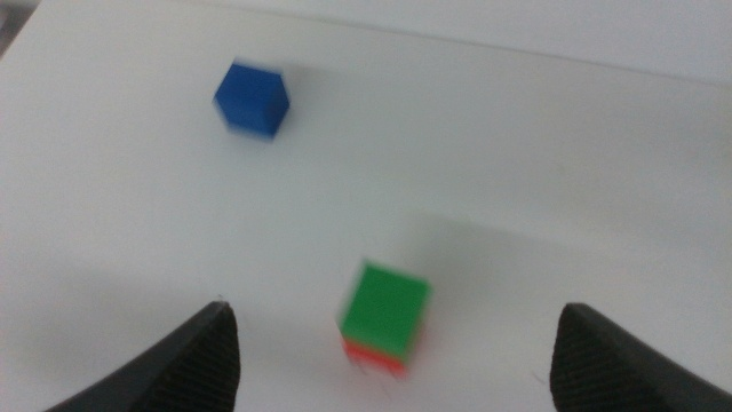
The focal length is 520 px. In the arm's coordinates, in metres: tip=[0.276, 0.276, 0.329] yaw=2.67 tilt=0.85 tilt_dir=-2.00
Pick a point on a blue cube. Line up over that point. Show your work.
Blue cube: at (253, 101)
Spot straight below the gripper: below the picture
Error right in the picture ≈ -0.123 m
Error up in the picture ≈ 0.279 m
Picture right, in the arm's axes = (cos(yaw), sin(yaw)) = (cos(2.67), sin(2.67)) = (-0.891, 0.454)
Picture up, in the arm's axes = (-sin(yaw), cos(yaw)) = (-0.454, -0.891)
Move = error right × picture right + error up × picture up = -0.123 × (-0.891, 0.454) + 0.279 × (-0.454, -0.891) = (-0.017, -0.304) m
New position = tip + move = (0.276, 0.276) + (-0.017, -0.304) = (0.259, -0.028) m
Length of the move = √((-0.017)² + (-0.304)²) = 0.304 m
Lined up already (within 0.02 m)? 0.304 ≥ 0.02, so no
